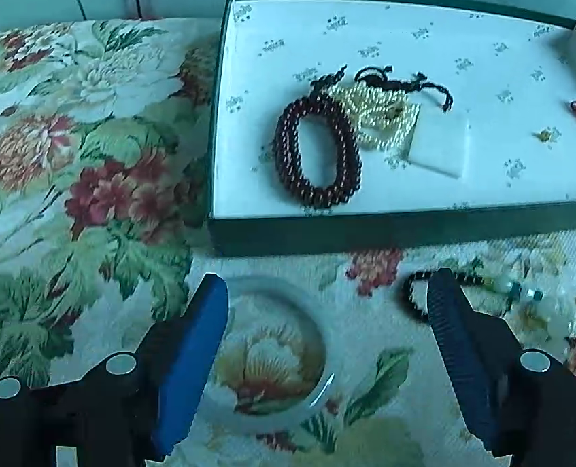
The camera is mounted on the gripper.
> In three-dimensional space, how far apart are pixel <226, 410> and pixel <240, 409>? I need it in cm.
1.1 centimetres.
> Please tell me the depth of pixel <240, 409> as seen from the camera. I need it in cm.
16.2 centimetres.
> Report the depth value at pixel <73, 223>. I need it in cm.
20.5 centimetres.
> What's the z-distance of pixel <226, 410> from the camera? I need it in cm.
15.3 centimetres.
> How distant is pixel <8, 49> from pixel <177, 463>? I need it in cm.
35.9 centimetres.
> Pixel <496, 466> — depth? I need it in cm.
14.5 centimetres.
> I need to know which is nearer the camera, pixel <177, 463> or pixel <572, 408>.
Pixel <572, 408>.
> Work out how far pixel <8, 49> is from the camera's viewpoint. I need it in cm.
29.1 centimetres.
